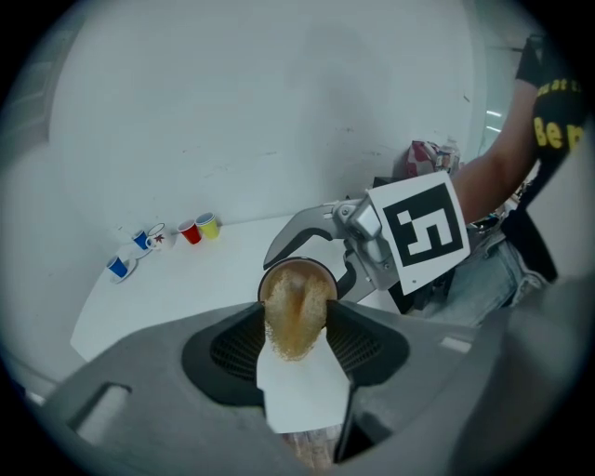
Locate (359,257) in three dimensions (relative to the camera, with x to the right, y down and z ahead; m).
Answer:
(0.065, 0.021, 0.136)

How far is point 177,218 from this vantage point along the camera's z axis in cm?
49.9

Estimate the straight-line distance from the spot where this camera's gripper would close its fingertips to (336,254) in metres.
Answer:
0.31

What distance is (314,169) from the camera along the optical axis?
1.547 feet

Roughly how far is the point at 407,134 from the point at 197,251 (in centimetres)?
93.3

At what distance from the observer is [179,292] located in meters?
0.33

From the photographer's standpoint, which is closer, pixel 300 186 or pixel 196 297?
pixel 196 297

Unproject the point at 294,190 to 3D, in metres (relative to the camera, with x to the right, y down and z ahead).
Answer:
(-0.008, -0.173, 0.511)

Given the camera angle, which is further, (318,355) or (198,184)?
(198,184)

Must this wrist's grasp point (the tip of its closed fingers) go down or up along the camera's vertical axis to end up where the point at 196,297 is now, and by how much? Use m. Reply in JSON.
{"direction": "down", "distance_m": 0.118}

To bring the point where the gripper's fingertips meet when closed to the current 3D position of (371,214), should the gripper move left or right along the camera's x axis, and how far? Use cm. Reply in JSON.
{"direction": "right", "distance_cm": 5.3}

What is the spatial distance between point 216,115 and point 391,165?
669 millimetres

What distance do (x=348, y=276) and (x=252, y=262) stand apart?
32.0 centimetres

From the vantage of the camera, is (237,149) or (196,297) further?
(237,149)

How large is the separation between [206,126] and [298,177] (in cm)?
35.0

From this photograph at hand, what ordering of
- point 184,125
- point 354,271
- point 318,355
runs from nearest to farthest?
point 354,271 → point 318,355 → point 184,125

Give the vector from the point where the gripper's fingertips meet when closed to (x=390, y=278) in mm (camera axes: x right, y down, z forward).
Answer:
(89, -10, 16)

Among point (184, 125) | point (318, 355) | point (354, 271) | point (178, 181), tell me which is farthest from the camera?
point (178, 181)

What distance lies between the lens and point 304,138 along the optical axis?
40.1 centimetres

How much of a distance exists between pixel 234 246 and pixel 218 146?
0.34 meters

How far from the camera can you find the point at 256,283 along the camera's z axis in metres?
0.36

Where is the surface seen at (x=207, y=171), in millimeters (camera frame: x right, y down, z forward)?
(-307, -225, 415)

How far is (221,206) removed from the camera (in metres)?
0.51

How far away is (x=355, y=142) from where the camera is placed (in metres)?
0.42

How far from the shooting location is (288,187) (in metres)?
0.50

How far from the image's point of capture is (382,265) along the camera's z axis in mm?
124

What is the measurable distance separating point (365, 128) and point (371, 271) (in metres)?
0.51
